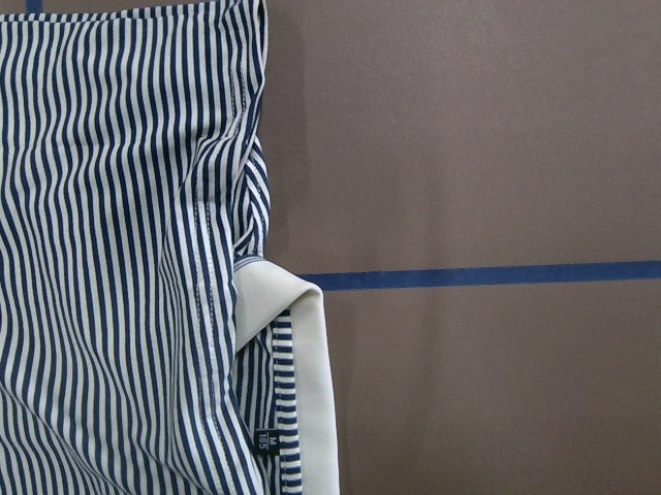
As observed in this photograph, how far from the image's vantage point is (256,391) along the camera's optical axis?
0.848ft

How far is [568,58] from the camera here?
0.866 feet

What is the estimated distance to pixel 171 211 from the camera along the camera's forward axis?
25.2 cm

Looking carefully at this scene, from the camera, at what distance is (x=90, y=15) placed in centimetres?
27.1

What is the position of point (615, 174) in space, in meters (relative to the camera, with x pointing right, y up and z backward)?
(0.156, 0.039, -0.262)

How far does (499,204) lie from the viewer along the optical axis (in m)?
0.263

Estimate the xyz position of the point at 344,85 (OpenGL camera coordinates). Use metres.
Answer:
(0.007, 0.090, -0.267)

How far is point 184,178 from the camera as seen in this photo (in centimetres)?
25.9

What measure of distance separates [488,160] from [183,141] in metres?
0.167

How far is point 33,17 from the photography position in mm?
271

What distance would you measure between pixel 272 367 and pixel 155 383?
0.205ft

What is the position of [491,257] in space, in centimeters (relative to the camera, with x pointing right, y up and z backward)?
(8.8, -0.6, -26.3)

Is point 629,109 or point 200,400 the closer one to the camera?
point 200,400

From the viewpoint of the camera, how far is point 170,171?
10.23 inches

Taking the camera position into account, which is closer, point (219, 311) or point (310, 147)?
point (219, 311)

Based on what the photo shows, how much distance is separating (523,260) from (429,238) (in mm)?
53

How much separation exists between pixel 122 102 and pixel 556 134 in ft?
0.780

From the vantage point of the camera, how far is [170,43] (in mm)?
262

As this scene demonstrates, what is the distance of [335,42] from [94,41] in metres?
0.133
